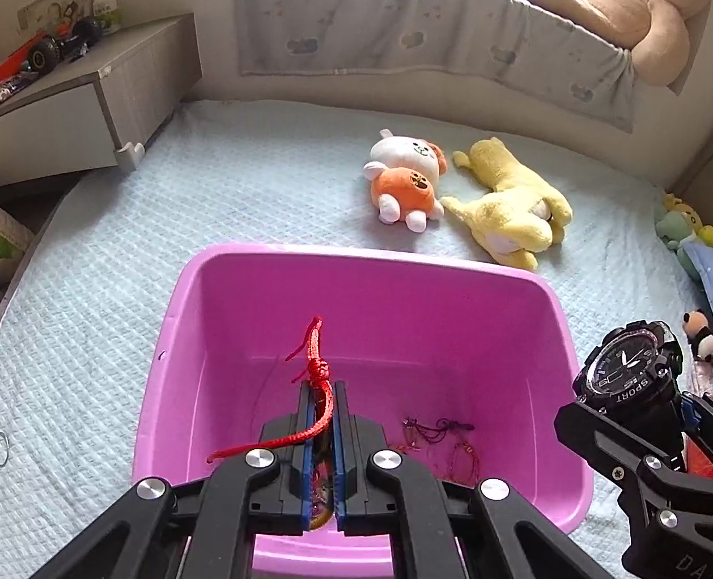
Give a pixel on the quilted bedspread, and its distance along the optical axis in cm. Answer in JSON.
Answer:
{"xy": [107, 276], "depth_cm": 45.8}

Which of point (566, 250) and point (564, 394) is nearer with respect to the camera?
point (564, 394)

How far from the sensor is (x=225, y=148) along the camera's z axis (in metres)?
0.67

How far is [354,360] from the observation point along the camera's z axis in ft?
1.45

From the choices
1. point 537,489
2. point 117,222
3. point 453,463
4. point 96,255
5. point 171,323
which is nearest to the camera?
point 171,323

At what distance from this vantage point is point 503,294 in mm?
337

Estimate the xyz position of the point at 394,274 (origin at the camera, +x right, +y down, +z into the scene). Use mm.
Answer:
(35, -14, 318)

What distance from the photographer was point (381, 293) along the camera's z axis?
1.108ft

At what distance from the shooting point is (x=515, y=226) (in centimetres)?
51.7

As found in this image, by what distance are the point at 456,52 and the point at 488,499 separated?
0.93 m

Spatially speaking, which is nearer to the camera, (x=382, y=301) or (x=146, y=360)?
(x=382, y=301)

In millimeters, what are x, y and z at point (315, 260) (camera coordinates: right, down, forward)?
(-35, -25, 304)

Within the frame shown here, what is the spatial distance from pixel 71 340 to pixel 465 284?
53.9cm

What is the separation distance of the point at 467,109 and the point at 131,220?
0.86 m

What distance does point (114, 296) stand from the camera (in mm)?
442

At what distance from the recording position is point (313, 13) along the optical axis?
632mm

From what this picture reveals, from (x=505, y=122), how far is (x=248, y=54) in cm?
72.1

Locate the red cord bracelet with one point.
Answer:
[317,367]

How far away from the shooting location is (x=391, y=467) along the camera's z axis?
74 millimetres
